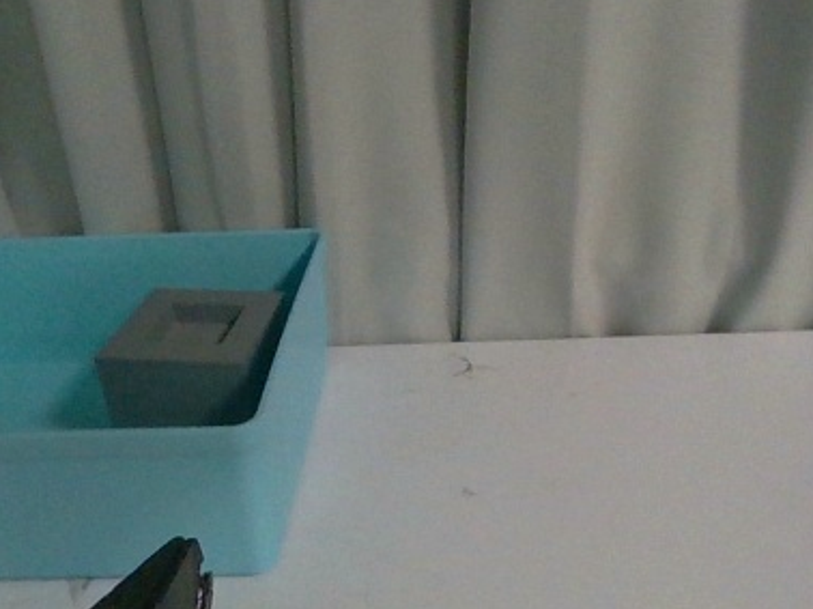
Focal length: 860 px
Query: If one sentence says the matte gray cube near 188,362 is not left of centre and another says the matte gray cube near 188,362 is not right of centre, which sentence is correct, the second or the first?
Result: The second
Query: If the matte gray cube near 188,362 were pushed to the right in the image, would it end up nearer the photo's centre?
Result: Yes
